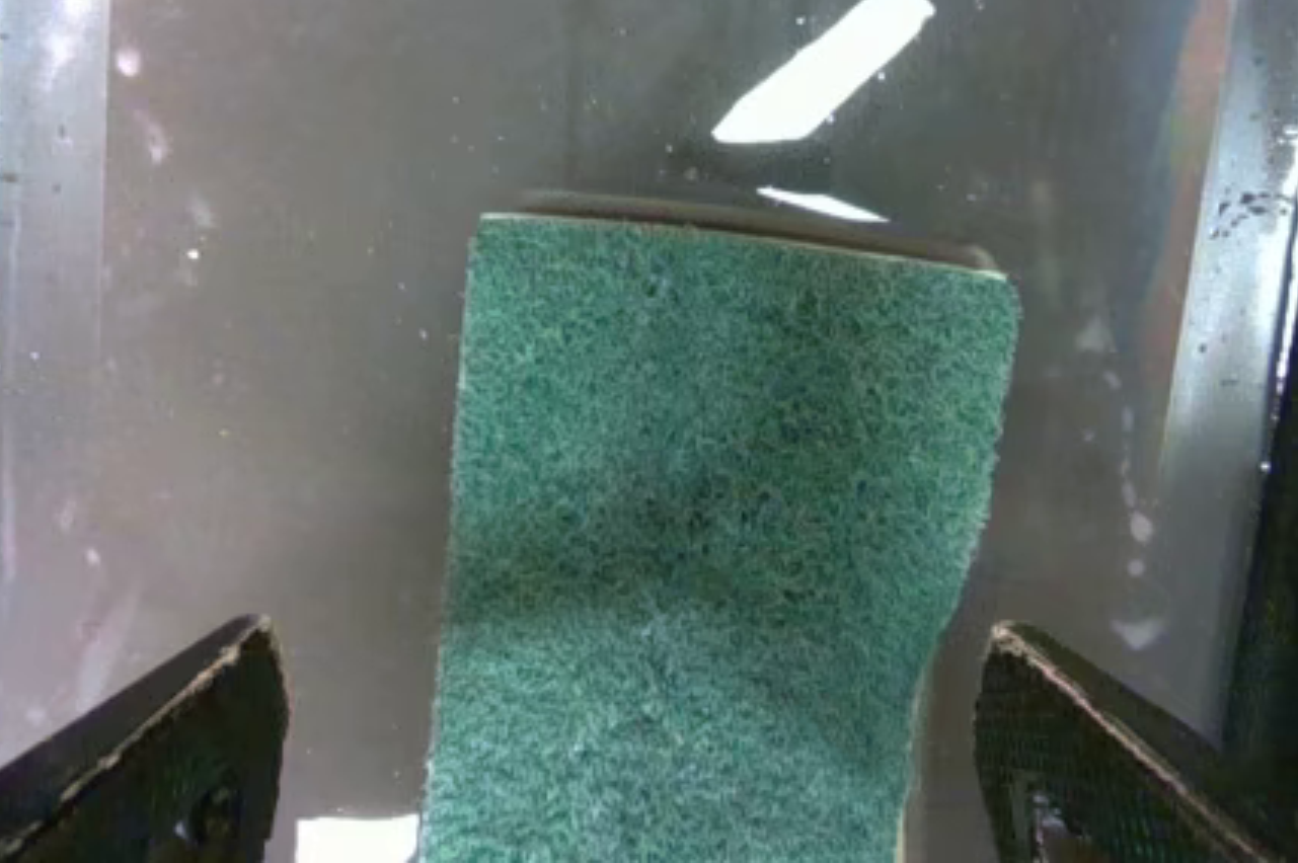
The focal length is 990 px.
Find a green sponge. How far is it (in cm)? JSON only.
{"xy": [734, 390], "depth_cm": 9.9}
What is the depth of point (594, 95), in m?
0.127
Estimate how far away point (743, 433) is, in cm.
9.9
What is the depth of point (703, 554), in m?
0.102
